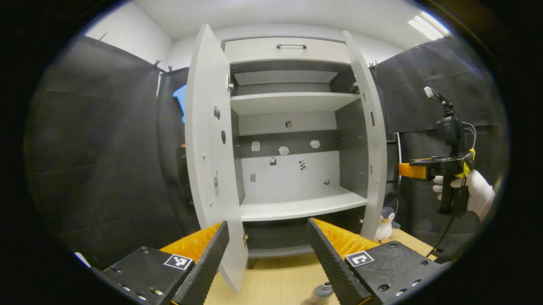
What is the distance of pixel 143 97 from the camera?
684mm

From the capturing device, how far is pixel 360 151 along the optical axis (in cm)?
53.4

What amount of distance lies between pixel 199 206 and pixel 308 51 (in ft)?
2.081

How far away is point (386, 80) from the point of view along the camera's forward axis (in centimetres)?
81.6

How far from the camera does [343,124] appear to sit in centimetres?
66.7

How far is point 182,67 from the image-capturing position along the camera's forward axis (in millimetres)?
895

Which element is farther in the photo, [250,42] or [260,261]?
[260,261]

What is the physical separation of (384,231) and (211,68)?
2.950 feet

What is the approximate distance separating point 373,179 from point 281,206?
35.2 cm

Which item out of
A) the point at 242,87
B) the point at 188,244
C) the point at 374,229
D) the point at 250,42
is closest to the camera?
the point at 188,244

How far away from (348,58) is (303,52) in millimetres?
194

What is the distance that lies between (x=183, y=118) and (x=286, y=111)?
27.24 inches

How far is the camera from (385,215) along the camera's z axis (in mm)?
486

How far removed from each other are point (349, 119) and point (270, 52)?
0.441 meters

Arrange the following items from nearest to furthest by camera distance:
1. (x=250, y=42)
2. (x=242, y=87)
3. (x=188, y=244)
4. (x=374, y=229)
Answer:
(x=188, y=244) < (x=374, y=229) < (x=250, y=42) < (x=242, y=87)

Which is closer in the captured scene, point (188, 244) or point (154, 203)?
point (188, 244)

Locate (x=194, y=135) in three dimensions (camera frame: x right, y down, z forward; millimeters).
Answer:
(-118, -30, 221)

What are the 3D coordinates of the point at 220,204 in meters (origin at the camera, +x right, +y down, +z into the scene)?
(-0.106, 0.123, 0.299)

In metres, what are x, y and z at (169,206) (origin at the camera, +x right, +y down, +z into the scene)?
(-0.696, 0.418, 0.857)

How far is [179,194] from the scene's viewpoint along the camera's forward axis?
0.907 meters

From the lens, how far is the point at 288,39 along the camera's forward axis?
18.14 inches

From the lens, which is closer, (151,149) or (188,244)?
(188,244)

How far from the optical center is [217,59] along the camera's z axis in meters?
0.320
